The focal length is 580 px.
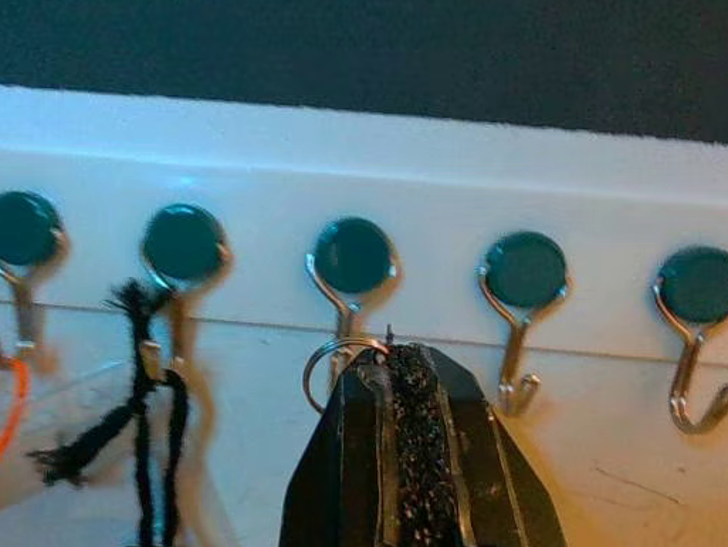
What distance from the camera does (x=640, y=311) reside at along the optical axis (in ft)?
0.460

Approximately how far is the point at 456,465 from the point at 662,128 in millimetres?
103

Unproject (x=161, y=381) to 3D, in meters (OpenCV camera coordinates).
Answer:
(-0.049, 0.026, 0.136)

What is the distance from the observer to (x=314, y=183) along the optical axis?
5.54 inches

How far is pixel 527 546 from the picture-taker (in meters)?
0.067

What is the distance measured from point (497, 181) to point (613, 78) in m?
0.035

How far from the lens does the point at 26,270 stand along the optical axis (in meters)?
0.139

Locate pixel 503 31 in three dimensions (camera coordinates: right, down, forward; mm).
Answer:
(33, -57, 139)

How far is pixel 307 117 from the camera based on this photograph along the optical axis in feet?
0.460

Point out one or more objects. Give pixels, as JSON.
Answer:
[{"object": "key ring", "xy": [327, 371]}]

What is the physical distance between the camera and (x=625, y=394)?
142mm

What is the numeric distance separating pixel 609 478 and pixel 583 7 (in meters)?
0.113

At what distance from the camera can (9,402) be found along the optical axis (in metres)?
0.142

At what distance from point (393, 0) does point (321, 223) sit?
0.182 feet

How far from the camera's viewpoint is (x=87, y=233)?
0.465 ft
